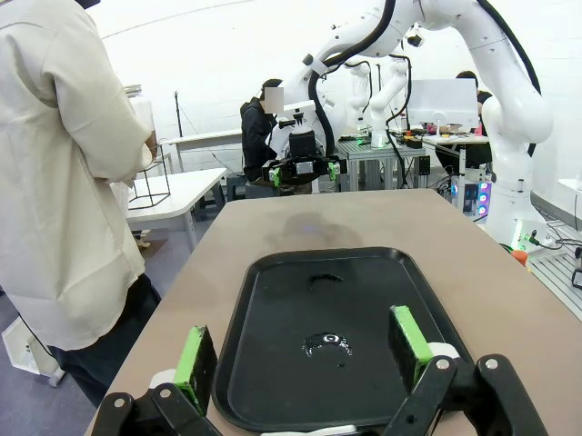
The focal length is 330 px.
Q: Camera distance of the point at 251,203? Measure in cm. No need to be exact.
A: 90 centimeters
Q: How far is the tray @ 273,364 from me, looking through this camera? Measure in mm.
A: 347 millimeters
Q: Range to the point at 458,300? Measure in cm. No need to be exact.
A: 42 centimeters
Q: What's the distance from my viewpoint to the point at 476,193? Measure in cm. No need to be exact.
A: 257 centimeters
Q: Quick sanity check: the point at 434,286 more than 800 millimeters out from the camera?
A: no
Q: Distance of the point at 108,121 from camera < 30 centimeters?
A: no
